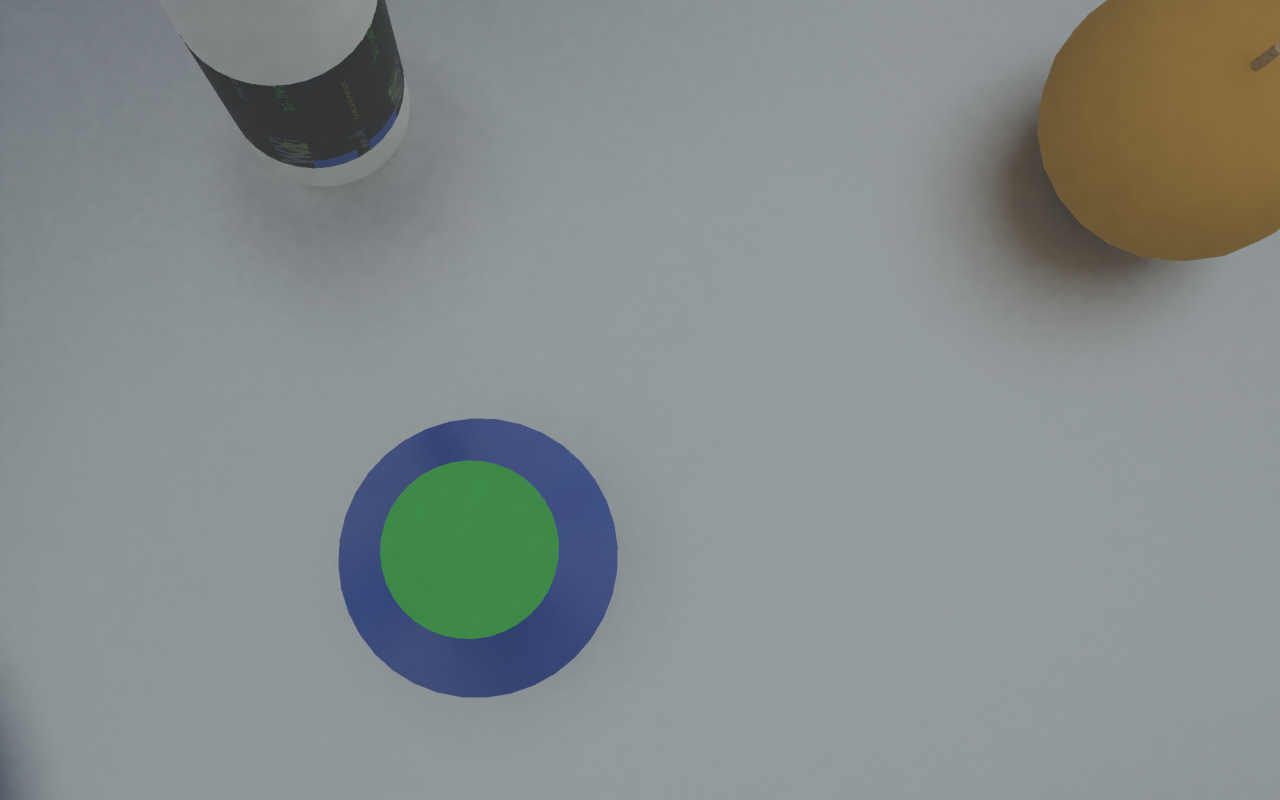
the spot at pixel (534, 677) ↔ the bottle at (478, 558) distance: 0.039 metres.
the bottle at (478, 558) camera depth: 0.225 metres.
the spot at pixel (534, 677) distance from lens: 0.254 metres.
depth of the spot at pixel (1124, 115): 0.305 metres.
